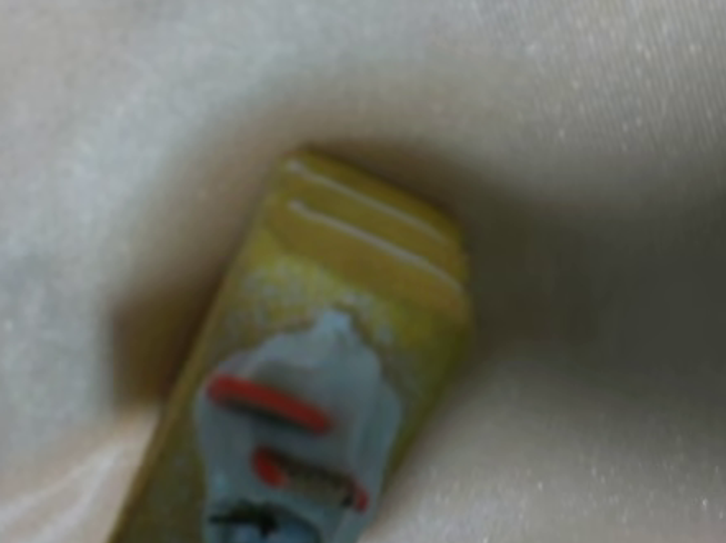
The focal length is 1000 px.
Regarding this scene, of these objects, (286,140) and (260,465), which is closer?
(260,465)

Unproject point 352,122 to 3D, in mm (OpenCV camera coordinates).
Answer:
(-1, -20, 131)

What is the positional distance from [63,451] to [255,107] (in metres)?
0.06

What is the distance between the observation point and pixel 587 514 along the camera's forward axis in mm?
157

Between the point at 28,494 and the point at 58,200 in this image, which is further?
the point at 28,494

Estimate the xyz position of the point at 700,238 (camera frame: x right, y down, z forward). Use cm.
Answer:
(4.5, -0.4, 13.7)

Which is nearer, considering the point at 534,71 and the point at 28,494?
the point at 534,71

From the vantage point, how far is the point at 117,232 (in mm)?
138

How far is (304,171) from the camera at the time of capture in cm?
12.4

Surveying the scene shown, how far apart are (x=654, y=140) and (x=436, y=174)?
2.8cm

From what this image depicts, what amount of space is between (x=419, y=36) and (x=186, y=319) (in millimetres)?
52

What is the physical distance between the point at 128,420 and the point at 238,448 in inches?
2.04

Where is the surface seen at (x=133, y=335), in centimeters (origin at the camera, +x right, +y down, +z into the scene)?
(-3.3, 0.9, 14.6)

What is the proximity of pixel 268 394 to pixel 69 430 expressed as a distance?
2.47 inches

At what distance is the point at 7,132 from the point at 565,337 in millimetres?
82

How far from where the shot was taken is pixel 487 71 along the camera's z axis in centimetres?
12.7

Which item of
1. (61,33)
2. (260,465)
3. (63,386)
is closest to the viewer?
(260,465)

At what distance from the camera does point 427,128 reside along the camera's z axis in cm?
13.1

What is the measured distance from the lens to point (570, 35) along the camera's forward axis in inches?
4.93

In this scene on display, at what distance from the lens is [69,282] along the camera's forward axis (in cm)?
14.2

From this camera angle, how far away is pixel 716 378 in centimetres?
14.6

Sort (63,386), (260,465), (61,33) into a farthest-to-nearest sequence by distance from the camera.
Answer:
(63,386) → (61,33) → (260,465)

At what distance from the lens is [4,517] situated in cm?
16.1
